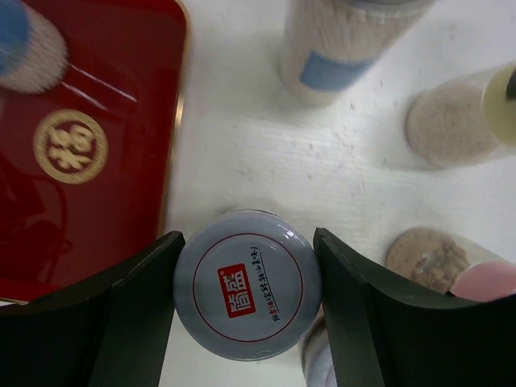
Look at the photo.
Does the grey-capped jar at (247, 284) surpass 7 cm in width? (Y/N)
N.

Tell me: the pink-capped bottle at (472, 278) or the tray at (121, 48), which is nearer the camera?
The pink-capped bottle is nearer.

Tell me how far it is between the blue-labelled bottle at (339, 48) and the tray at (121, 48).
17.9 cm

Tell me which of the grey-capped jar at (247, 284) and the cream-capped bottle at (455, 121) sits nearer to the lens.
The grey-capped jar is in front.

